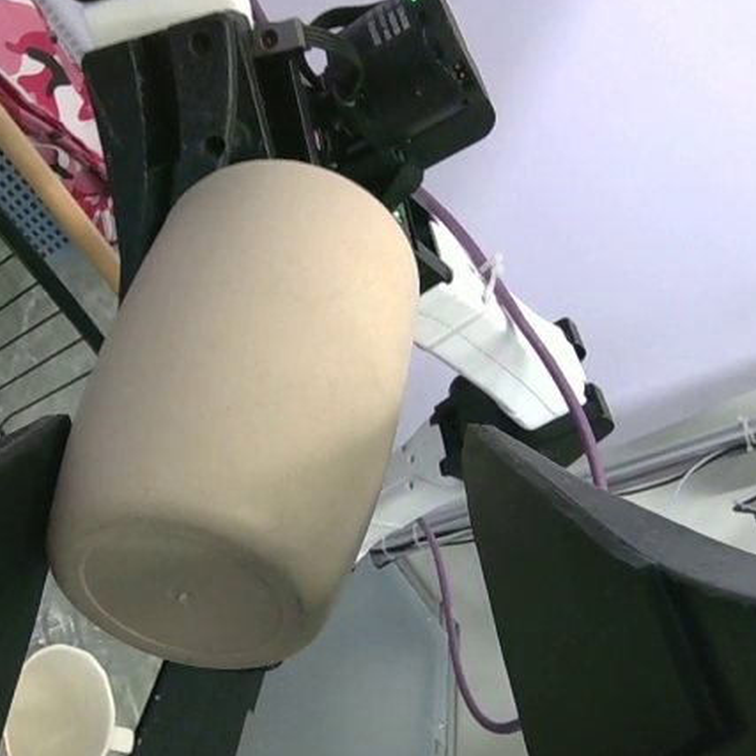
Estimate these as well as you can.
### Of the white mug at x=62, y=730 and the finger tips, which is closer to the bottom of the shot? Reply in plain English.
The white mug at x=62, y=730 is closer to the bottom edge than the finger tips.

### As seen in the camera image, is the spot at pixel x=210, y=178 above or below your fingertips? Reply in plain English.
In the camera image, the spot at pixel x=210, y=178 is above the fingertips.

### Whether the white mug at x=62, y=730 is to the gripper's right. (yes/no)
no

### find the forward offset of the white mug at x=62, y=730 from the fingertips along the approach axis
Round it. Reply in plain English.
Along where the gripper points, the separation between its tips and the white mug at x=62, y=730 is 0.01 metres.

